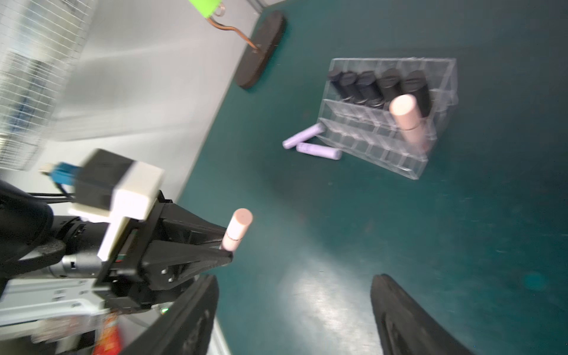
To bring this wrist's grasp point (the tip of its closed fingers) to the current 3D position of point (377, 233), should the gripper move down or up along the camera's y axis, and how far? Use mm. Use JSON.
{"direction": "down", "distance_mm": 20}

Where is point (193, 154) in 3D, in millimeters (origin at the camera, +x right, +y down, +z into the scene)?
(-342, -61, 704)

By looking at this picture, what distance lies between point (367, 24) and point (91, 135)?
2.344 feet

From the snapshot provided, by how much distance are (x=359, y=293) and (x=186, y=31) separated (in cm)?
72.8

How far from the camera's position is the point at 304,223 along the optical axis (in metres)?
0.323

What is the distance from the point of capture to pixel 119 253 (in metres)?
0.176

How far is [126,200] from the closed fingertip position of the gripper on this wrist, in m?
0.150

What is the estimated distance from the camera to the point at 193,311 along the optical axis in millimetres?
74

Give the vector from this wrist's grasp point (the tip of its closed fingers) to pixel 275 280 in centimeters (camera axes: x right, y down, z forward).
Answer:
(-2.4, 11.4, 23.2)

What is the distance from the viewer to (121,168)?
6.57 inches

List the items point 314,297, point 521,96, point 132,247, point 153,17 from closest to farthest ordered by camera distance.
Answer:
point 132,247 < point 521,96 < point 314,297 < point 153,17

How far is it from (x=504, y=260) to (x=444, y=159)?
103 mm

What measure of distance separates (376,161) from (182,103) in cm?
61.2

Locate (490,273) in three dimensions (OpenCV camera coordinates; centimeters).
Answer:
(18.3, 8.5, 18.1)

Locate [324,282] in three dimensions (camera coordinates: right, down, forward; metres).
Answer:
(0.047, 0.141, 0.275)

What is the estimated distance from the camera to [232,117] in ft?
1.936

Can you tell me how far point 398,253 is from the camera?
0.230 meters

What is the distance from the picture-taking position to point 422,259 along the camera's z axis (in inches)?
8.45

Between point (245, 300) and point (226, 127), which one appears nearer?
point (245, 300)

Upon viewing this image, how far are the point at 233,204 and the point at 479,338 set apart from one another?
419mm

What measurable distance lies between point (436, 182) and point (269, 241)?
264mm

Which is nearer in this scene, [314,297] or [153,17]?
[314,297]

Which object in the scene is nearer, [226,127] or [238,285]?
[238,285]

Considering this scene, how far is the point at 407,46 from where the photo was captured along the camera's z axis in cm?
29.8

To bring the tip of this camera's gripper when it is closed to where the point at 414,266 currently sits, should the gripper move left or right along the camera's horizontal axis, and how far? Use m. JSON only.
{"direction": "right", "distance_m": 0.135}

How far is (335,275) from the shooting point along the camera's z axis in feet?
0.879

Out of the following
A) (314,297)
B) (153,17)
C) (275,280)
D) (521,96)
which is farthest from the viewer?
(153,17)
